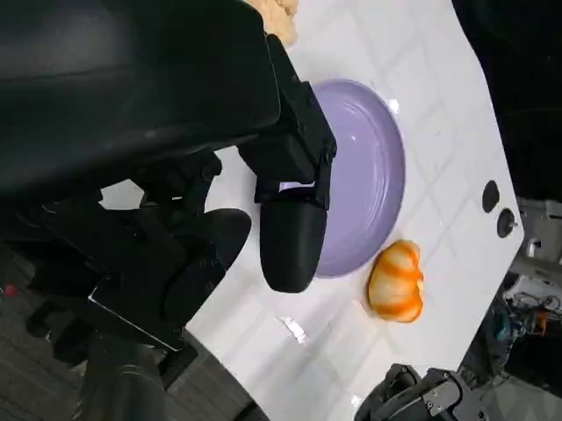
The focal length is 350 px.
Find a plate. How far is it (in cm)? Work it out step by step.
Position in the image: (367, 168)
Opposite edges: (358, 82), (361, 265)
Apparent size = √((361 - 358)² + (265 - 82)²) = 183 px
Actual size ≈ 19.6 cm
Depth = focal length · actual size / apparent size = 350 · 19.6 / 183 = 37.5 cm
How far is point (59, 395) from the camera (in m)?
0.94
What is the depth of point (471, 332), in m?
0.63
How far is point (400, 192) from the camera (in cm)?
40.8
